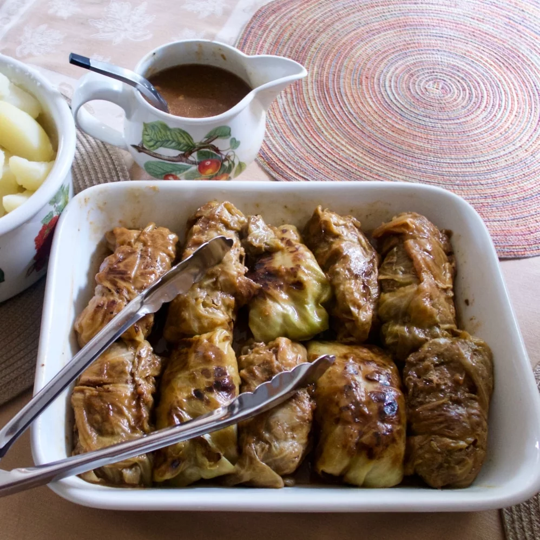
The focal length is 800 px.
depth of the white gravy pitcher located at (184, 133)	62.0 centimetres.
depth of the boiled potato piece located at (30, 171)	58.9 centimetres.
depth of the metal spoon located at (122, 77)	61.3 centimetres.
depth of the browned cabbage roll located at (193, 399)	54.1 centimetres.
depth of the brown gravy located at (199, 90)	66.0 centimetres.
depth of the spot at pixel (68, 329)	57.4 centimetres.
